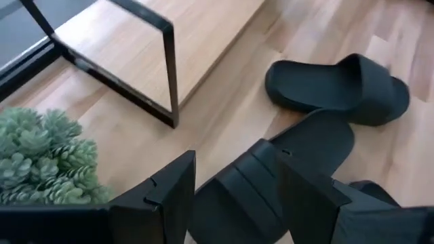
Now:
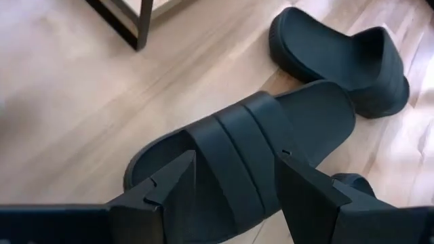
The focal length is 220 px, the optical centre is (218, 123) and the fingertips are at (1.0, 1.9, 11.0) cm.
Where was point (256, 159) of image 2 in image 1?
[268, 190]
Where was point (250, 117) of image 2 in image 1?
[257, 161]
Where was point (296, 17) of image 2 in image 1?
[283, 67]
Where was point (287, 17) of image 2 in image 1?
[275, 71]
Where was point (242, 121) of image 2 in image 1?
[252, 165]
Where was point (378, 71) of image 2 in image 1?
[361, 90]
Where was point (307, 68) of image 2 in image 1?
[302, 103]
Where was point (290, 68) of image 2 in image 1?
[289, 106]
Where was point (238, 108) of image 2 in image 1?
[247, 156]
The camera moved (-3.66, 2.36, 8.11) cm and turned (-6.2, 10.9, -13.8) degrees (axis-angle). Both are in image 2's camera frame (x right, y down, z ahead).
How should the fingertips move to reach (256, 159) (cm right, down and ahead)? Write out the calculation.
Same point in image 1: (268, 190)
Lens distortion: small
Corrected for the turn = (268, 190) rotated by (6.2, -10.9, 13.8) degrees = (211, 168)
Parallax in x = 211 − 256 = -45 px
Pixels from centre = 211 − 218 = -7 px
Depth = (focal length × move right − pixels from centre × move ahead) / parallax = (220 × (-3.66) − (-7) × 8.11) / (-45) = (-805.2 − (-56.77)) / (-45) = -748.43 / (-45) = 16.6 cm
Right of the camera = (x − centre x) × depth / focal length = (256 − 218) × 16.6 / 220 = 2.9 cm
Down from the camera = (y − centre y) × depth / focal length = (159 − 123) × 16.6 / 220 = 2.7 cm
Offset = (right, down, depth) − fingertips = (2.9, 2.7, 16.6) − (1.0, 1.9, 11.0) = (1.9, 0.8, 5.6) cm
If I closed now, would that point be between the fingertips? no
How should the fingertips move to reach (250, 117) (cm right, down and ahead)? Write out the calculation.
Same point in image 1: (257, 161)
Lens distortion: small
Corrected for the turn = (257, 161) rotated by (6.2, -10.9, 13.8) degrees = (208, 140)
Parallax in x = 208 − 250 = -42 px
Pixels from centre = 208 − 218 = -10 px
Depth = (focal length × move right − pixels from centre × move ahead) / parallax = (220 × (-3.66) − (-10) × 8.11) / (-42) = (-805.2 − (-81.1)) / (-42) = -724.1 / (-42) = 17.2 cm
Right of the camera = (x − centre x) × depth / focal length = (250 − 218) × 17.2 / 220 = 2.5 cm
Down from the camera = (y − centre y) × depth / focal length = (117 − 123) × 17.2 / 220 = -0.5 cm
Offset = (right, down, depth) − fingertips = (2.5, -0.5, 17.2) − (1.0, 1.9, 11.0) = (1.5, -2.4, 6.2) cm
If I closed now, would that point be between the fingertips? no
